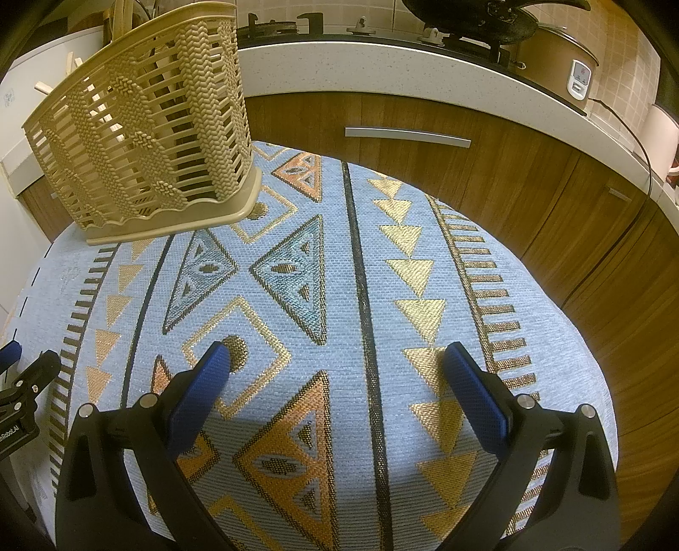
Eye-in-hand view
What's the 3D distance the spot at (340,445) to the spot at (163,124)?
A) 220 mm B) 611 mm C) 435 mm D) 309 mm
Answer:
A
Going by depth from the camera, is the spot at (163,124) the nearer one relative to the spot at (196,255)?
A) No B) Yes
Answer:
B
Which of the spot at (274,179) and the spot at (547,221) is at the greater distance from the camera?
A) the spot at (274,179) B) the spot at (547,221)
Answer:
B
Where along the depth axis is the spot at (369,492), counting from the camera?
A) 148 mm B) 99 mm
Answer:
B
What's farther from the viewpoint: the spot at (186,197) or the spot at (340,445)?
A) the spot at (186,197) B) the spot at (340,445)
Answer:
A
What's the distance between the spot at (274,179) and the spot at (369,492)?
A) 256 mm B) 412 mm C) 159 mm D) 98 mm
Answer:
A
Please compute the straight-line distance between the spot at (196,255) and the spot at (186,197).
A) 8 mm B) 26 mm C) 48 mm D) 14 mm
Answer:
C
